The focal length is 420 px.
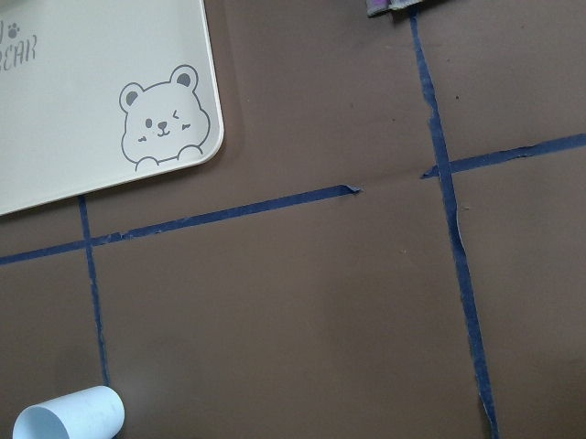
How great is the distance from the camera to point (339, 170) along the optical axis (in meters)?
0.40

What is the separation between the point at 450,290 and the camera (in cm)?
36.2

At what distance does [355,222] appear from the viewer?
0.39m

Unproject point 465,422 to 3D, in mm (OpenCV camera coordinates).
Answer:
(145, 173, 357)

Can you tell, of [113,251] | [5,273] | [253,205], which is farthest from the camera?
[5,273]

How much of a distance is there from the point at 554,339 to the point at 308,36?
0.34 metres

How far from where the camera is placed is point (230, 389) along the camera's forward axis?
43.0cm

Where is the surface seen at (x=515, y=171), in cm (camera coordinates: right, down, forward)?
(18.2, -3.8, 34.7)

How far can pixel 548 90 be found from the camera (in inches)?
13.36

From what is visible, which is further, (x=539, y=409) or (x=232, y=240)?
(x=232, y=240)

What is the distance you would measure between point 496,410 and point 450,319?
0.264 ft

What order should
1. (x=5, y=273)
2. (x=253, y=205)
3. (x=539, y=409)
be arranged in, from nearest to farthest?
(x=539, y=409)
(x=253, y=205)
(x=5, y=273)

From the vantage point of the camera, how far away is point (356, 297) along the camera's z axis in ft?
1.27

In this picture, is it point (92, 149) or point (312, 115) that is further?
point (92, 149)

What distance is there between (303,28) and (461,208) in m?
0.22

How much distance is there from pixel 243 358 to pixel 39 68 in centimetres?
42.7

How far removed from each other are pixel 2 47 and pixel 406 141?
20.65 inches

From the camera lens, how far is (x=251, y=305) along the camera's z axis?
0.42 m

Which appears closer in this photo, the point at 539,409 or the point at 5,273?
the point at 539,409

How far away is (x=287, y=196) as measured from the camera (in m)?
0.41

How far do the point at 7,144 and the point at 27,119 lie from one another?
0.143 ft

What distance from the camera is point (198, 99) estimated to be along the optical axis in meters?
0.44

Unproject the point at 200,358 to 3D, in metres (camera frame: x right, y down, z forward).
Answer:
(-0.097, 0.147, 0.441)
